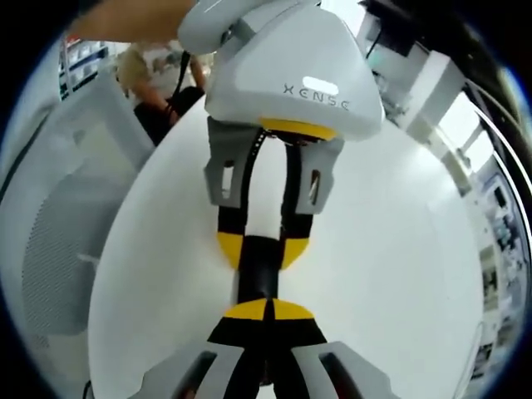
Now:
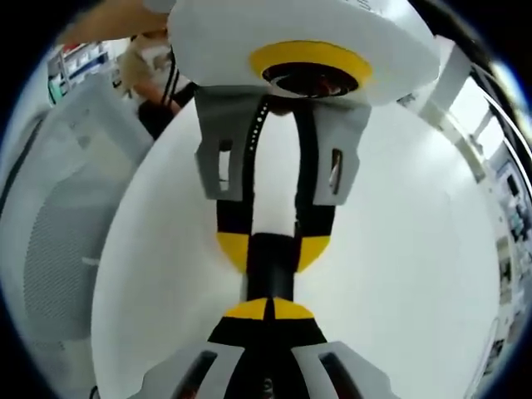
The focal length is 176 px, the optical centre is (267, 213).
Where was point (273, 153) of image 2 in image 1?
[263, 165]
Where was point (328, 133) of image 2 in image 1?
[309, 157]
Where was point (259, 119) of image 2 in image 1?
[257, 144]
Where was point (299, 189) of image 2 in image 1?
[285, 200]
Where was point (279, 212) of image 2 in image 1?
[267, 217]
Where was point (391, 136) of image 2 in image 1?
[375, 151]
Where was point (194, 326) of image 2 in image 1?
[190, 316]
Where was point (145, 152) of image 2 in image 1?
[146, 157]
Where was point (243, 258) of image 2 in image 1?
[237, 255]
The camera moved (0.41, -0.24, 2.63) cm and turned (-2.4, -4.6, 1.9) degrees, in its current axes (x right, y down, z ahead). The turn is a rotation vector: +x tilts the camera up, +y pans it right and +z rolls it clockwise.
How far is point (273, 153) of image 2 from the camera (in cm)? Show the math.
Match in image 1: (263, 165)
Lens distortion: small
With the camera's turn undone = (263, 165) rotated by (2.4, 4.6, -1.9) degrees = (275, 157)
Disparity in y = 157 - 153 = 4 px, too small to triangulate
Depth by eye ≈ 21.3 cm
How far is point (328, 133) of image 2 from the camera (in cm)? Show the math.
Match in image 1: (309, 157)
Lens distortion: too large to triangulate
Depth by eye ≈ 8.0 cm
